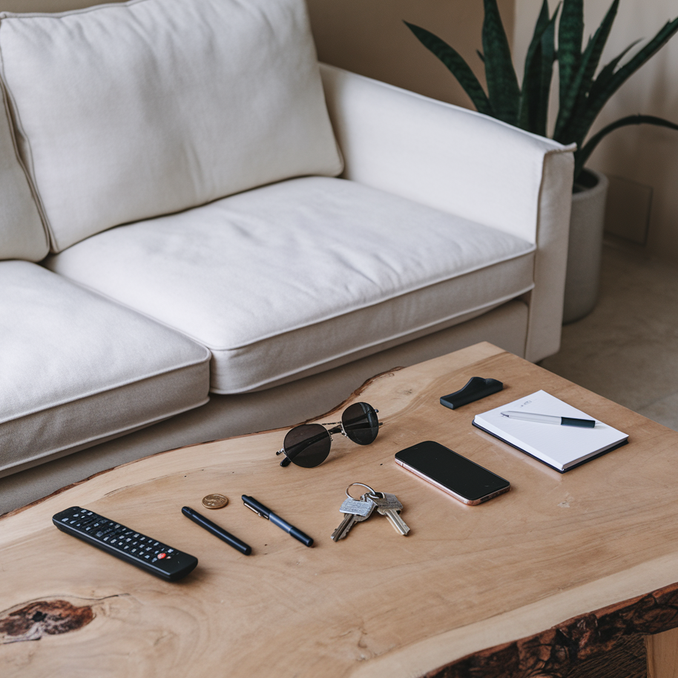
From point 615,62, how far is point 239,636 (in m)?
1.90

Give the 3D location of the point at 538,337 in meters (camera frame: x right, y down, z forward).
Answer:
(0.48, 0.00, 1.95)

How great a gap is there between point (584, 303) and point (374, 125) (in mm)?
832

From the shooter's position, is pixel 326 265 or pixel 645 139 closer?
pixel 326 265

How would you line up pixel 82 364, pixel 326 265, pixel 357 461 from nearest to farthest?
pixel 357 461 → pixel 82 364 → pixel 326 265

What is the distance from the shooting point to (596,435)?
1117 mm

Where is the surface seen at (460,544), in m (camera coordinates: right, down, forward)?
(0.14, 0.24, 0.94)

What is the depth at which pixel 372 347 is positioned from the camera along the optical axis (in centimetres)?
162

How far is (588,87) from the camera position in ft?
7.00

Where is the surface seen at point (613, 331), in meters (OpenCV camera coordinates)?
(0.79, -0.02, 2.35)

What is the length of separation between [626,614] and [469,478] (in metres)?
0.26

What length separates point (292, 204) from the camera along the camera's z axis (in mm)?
1922

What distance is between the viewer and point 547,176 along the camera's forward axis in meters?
1.74

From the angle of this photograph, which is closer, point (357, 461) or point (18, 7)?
point (357, 461)

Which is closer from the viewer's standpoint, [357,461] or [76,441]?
[357,461]

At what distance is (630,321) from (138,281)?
1483 millimetres

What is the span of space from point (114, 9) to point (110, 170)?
16.3 inches

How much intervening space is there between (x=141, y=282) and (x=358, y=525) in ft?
2.67

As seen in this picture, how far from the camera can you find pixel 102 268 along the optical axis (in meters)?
1.68

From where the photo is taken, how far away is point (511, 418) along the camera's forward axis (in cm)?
116

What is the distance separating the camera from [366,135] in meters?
2.11

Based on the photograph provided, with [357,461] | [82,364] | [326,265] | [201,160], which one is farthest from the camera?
[201,160]

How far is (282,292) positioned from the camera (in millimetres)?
1523
